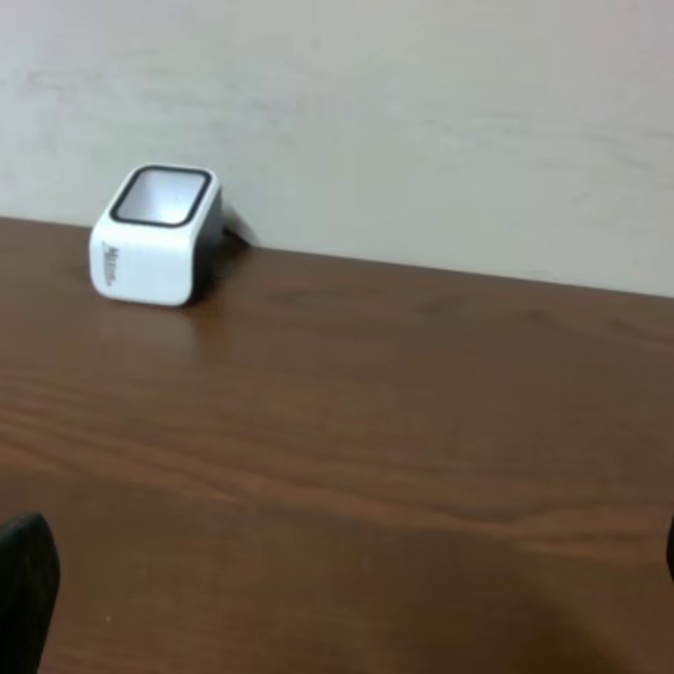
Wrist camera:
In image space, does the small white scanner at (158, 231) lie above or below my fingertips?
Above.
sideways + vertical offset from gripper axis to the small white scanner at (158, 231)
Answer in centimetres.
Left: 16 cm and down: 5 cm.
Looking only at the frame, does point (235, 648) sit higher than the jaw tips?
No.
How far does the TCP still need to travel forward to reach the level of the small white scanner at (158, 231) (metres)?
0.40 m.
